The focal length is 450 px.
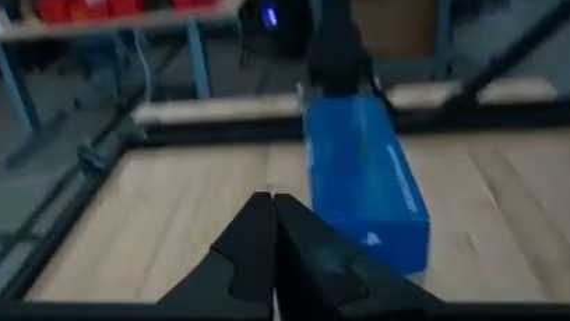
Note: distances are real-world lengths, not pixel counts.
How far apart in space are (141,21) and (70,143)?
45.46 inches

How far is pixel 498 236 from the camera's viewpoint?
517 mm

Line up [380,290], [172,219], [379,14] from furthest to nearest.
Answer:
[379,14] → [172,219] → [380,290]

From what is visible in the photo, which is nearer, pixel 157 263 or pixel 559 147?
pixel 157 263

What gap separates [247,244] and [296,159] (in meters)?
0.612

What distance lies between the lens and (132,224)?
58.0cm

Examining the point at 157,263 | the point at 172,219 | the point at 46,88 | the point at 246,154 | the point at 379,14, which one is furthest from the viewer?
the point at 46,88

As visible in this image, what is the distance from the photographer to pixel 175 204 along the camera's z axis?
612mm

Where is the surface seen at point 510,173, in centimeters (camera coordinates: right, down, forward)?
(28.9, 1.6, 61.7)

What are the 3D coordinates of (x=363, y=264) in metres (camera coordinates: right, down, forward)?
(0.012, 0.016, 0.073)

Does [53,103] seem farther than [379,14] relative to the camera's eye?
Yes

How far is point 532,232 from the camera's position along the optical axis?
1.707 feet

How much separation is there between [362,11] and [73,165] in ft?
6.045

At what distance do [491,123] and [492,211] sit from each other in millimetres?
215

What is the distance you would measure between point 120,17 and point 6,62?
3.562ft

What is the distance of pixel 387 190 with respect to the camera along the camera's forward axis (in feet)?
0.921

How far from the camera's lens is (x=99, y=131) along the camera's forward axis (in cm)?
294.1

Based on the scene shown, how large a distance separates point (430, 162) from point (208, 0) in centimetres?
175.8

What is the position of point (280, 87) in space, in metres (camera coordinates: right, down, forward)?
(-0.040, -0.502, 3.090)

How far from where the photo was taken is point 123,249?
0.536 meters

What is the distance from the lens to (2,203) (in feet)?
7.427

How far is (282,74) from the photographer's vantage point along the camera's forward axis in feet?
10.841

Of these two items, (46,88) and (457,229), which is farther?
(46,88)
